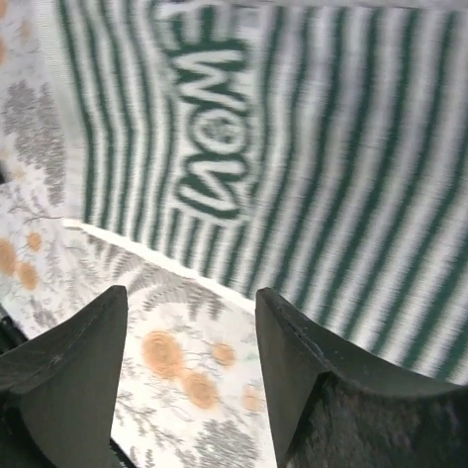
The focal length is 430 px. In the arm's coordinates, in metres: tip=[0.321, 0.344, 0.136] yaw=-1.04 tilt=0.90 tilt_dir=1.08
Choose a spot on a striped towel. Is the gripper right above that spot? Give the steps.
Striped towel: at (347, 153)
Going straight down, the gripper lands at: (310, 246)
Gap right in the image: about 0.021 m
Gap up in the image: about 0.051 m
Image right, in the arm's axes = (cos(yaw), sin(yaw)) = (cos(-1.04), sin(-1.04)) = (0.506, -0.862)
Image up, in the arm's axes = (-sin(yaw), cos(yaw)) = (0.862, 0.506)
Move = gap right * image right + gap up * image up = 0.021 * (0.506, -0.862) + 0.051 * (0.862, 0.506) = (0.055, 0.008) m
Target = tip + move = (0.321, 0.344) + (0.055, 0.008) = (0.376, 0.352) m
Distance to move = sqrt(0.055^2 + 0.008^2) = 0.056 m
Lined up (within 0.02 m)? 0.056 >= 0.02, so no
